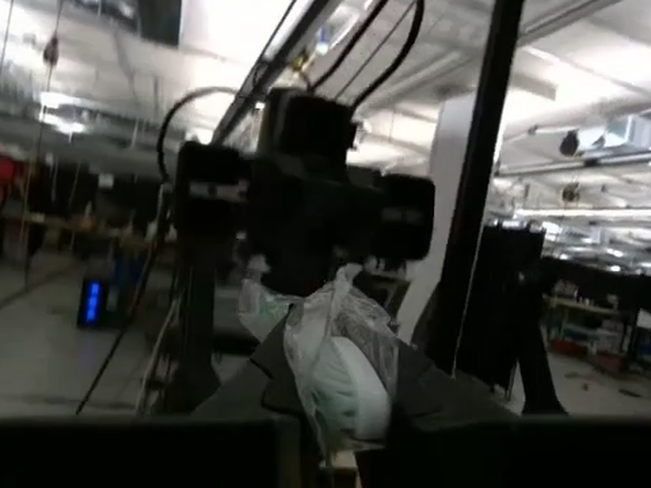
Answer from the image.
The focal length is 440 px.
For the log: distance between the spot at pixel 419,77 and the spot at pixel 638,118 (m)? The vector from the spot at pixel 419,77 to the spot at pixel 638,118 has a length of 1.806 m.
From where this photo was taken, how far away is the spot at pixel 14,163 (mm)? In this image, the depth of the spot at pixel 14,163 is roughly 4302 mm.
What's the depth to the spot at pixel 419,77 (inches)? In camera coordinates, the spot at pixel 419,77 has a depth of 144.4 in.
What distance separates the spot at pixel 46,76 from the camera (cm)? The z-distance from the camera to the spot at pixel 46,76 is 429.3 cm.
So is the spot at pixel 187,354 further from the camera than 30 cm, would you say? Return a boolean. true
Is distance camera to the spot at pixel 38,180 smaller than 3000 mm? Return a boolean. false
